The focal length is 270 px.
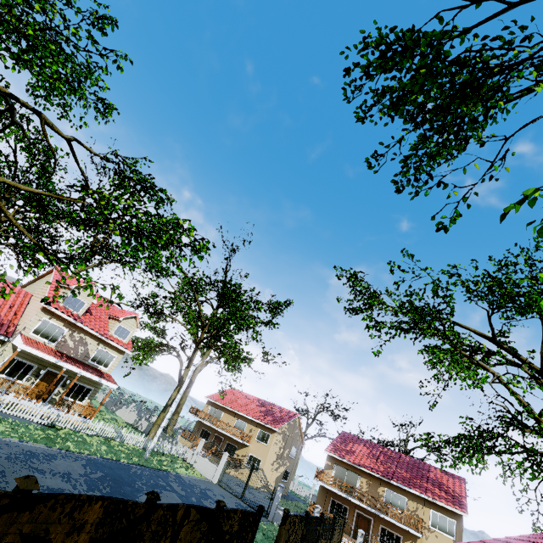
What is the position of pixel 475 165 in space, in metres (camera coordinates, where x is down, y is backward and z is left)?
(-3.32, -8.46, -6.36)

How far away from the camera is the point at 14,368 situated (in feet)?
63.2

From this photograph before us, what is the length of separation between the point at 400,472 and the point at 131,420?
105 ft

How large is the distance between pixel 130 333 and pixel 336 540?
23118 mm

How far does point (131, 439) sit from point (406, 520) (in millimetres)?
26998

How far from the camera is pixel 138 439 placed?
23.6 meters

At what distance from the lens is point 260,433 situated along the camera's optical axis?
3641cm

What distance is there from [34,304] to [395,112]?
89.2 feet

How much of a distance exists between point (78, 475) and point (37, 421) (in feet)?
25.2

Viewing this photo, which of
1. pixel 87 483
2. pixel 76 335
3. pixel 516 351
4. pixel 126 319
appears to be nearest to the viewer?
pixel 87 483

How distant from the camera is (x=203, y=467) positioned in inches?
1051

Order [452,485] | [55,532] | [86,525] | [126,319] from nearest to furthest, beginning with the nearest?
[55,532], [86,525], [126,319], [452,485]

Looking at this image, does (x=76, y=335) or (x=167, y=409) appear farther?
(x=167, y=409)

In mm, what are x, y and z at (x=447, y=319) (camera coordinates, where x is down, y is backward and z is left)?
(3352, -18984, -12310)

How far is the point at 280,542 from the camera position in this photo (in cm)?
1190

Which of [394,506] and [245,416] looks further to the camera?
[245,416]

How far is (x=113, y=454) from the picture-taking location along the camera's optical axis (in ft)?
61.6

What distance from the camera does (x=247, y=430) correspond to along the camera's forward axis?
3741 centimetres

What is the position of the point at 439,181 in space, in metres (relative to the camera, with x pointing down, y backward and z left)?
(-2.85, -8.66, -5.34)

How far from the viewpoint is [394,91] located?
18.7 feet

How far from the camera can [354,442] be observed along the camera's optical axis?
112ft

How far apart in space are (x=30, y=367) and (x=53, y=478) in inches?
462

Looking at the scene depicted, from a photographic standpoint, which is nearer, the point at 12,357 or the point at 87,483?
the point at 87,483
